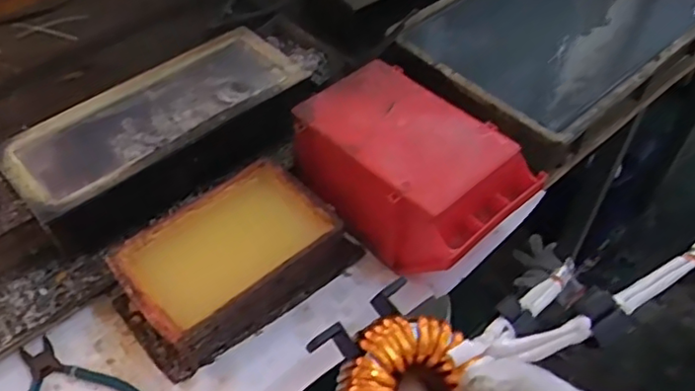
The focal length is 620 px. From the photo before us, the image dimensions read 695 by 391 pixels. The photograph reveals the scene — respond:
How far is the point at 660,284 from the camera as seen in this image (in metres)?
0.411

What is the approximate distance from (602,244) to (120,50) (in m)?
1.490

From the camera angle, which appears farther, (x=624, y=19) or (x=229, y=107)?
(x=624, y=19)

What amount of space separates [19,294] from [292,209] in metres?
0.297

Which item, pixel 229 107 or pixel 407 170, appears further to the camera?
pixel 229 107

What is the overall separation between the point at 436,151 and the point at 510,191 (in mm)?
88

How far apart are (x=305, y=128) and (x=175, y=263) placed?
191 mm

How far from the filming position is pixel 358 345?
31.5 centimetres

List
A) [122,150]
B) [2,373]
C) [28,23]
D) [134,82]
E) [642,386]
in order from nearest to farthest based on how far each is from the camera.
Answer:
[2,373], [122,150], [134,82], [28,23], [642,386]

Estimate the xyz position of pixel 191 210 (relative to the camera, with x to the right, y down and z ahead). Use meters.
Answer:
(-0.161, 0.016, 0.642)

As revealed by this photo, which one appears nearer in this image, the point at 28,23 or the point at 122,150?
the point at 122,150

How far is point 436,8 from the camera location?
862 mm

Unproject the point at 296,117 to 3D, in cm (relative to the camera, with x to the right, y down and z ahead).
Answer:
(-5.4, -8.4, 66.6)

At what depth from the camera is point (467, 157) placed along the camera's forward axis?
0.618m

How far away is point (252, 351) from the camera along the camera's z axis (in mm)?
608

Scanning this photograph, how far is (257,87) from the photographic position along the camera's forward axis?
0.746 metres

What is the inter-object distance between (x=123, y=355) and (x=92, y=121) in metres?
0.269

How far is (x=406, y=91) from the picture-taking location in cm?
65.8

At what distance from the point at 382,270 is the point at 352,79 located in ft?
0.695

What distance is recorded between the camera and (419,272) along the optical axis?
620 mm

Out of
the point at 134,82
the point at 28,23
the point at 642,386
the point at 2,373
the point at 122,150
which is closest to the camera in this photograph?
the point at 2,373

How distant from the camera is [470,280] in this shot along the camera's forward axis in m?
1.553

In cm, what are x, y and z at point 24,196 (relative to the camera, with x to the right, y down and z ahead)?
(-32.3, 0.1, 62.2)
